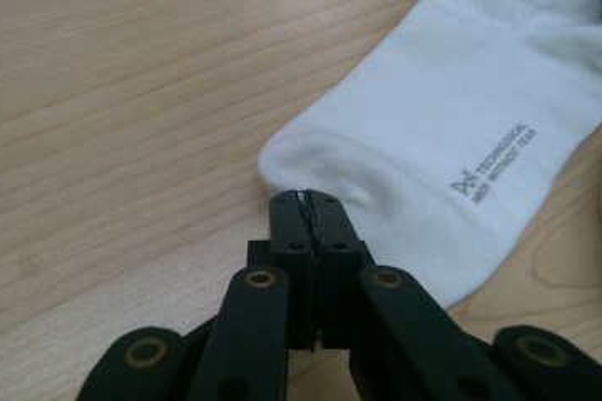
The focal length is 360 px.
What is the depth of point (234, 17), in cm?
15.7
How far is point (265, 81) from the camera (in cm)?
14.4
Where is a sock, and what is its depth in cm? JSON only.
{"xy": [437, 139], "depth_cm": 13.0}
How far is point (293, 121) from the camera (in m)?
0.13
